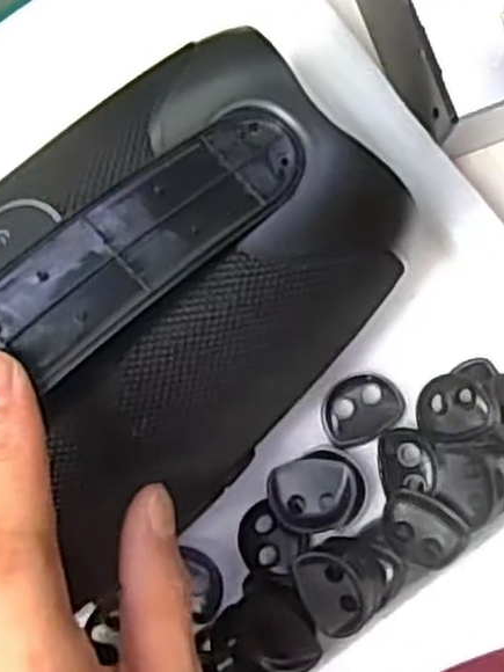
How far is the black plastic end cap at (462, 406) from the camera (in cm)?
38.5
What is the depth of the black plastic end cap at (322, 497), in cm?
38.3
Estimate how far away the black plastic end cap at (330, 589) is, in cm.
36.9
